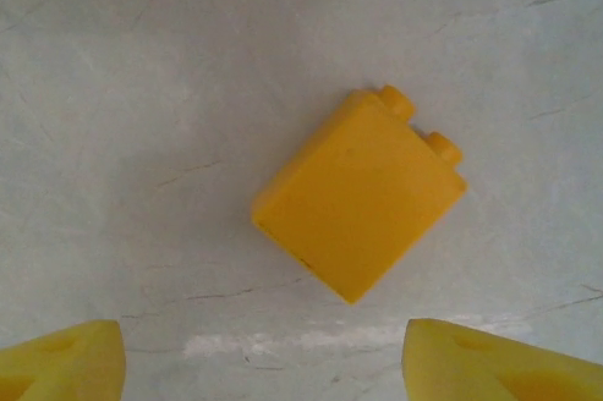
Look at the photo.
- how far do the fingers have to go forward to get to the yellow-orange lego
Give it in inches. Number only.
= 0.9
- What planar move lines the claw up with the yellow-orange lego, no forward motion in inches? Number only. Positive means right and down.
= (0.8, -0.8)
